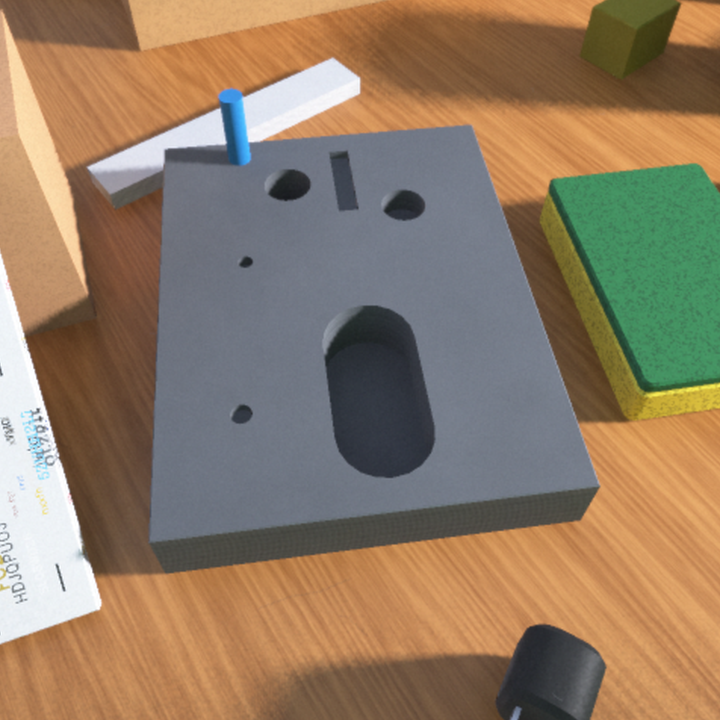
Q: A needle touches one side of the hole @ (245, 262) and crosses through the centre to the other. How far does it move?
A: approximately 0.006 meters
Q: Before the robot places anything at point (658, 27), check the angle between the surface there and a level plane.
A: approximately 90°
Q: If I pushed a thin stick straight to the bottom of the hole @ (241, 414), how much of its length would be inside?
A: approximately 0.004 meters
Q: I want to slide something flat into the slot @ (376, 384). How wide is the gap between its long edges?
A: approximately 0.035 meters
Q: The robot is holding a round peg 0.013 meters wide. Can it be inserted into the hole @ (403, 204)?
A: yes
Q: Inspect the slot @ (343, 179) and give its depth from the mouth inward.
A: approximately 0.004 meters
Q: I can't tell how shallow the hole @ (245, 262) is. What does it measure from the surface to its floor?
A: approximately 0.005 meters
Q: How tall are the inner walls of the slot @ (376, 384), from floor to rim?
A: approximately 0.025 meters
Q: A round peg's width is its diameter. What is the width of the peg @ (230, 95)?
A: approximately 0.010 meters
